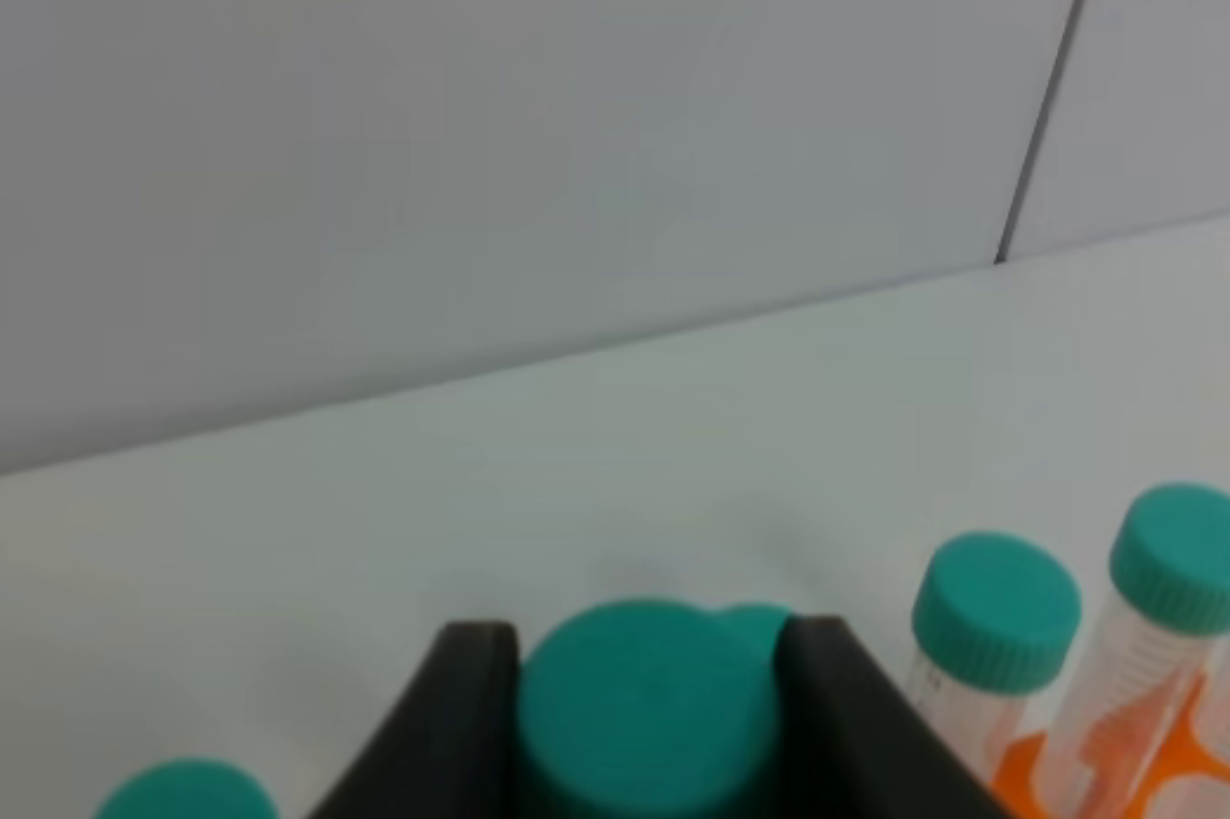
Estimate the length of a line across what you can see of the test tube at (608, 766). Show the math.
Real size ~ 1.8 cm
Edge pixels: (519, 765), (774, 768)
Size in pixels = sqrt((774 - 519)**2 + (768 - 765)**2) = 255 px
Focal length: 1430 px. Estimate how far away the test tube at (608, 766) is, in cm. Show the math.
Depth = focal length * real size / size in pixels = 1430 * 1.8 / 255 = 10.1 cm
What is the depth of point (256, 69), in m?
0.342
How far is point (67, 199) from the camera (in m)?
0.344
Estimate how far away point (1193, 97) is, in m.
0.490
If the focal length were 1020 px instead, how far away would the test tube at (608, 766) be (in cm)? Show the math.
Depth = focal length * real size / size in pixels = 1020 * 1.8 / 255 = 7.2 cm
